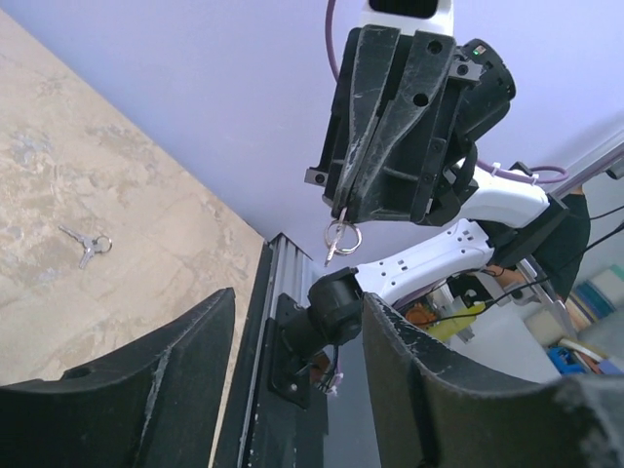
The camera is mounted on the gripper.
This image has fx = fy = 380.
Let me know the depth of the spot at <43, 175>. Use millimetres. That's 430 mm.
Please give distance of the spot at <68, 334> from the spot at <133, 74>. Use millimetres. I'd say 507 mm.
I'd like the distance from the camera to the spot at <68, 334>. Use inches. Roughly 13.3 in.
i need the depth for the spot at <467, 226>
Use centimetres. About 54.4 cm from the camera.
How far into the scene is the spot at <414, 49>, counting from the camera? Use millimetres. That's 200 mm.
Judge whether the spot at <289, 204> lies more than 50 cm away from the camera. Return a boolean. true
